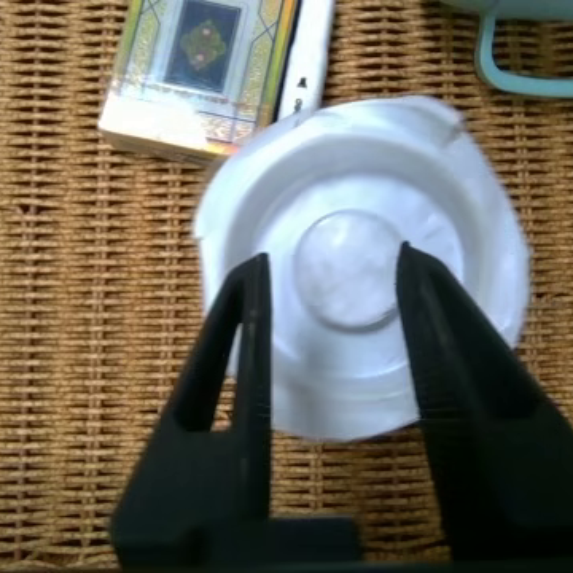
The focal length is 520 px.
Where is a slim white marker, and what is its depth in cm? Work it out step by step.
Position in the image: (309, 46)
Endpoints: (289, 57), (326, 64)
Apparent size = sqrt((326 - 289)^2 + (64 - 57)^2) = 38 px
Real size: about 1.5 cm
Depth = focal length * real size / apparent size = 520 * 1.5 / 38 = 20.5 cm
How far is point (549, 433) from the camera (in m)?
0.077
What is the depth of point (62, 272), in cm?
20.5
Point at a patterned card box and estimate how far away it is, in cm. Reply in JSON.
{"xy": [202, 72], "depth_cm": 19.3}
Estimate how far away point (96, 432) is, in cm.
19.9
